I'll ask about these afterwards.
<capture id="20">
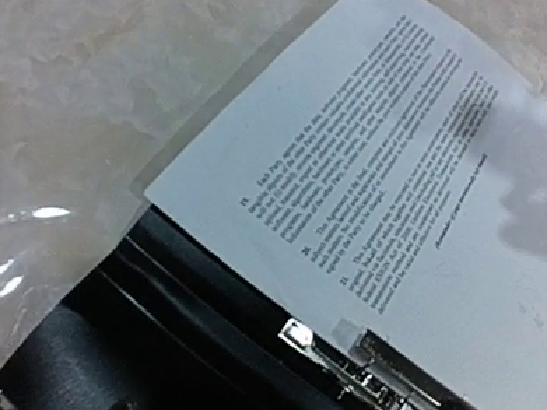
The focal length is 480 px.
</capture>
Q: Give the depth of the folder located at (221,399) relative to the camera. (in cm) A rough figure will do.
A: 19
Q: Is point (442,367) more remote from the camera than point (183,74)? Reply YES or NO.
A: NO
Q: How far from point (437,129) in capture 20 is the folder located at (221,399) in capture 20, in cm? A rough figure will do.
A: 17
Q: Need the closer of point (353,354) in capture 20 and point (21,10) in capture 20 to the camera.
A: point (353,354) in capture 20
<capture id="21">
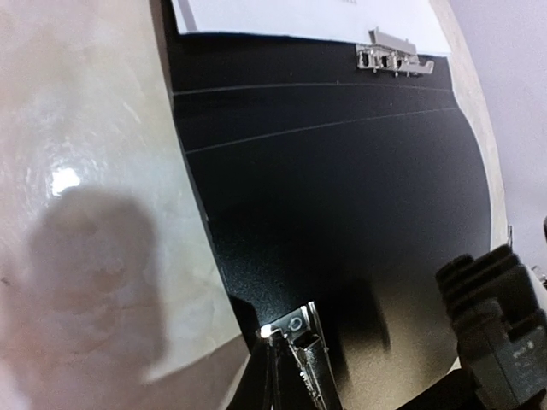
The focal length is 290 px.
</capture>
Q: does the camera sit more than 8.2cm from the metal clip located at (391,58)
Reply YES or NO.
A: YES
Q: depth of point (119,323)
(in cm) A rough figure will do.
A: 7
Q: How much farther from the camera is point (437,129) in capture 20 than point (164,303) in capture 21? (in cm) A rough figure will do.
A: 16
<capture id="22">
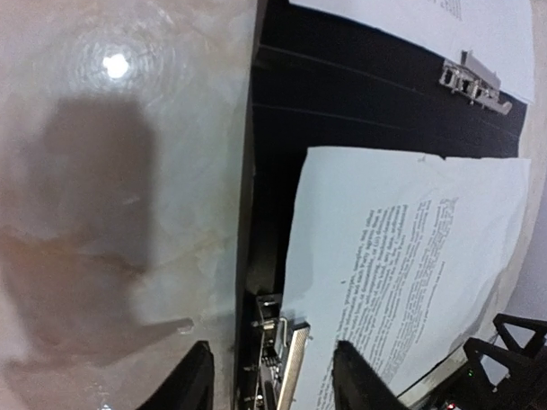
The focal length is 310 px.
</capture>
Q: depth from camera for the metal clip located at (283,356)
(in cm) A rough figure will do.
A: 12
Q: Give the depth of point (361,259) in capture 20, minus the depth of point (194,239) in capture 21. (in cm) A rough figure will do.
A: 12
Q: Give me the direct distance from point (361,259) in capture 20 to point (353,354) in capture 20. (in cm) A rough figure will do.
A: 4
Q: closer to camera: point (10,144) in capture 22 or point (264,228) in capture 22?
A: point (10,144) in capture 22
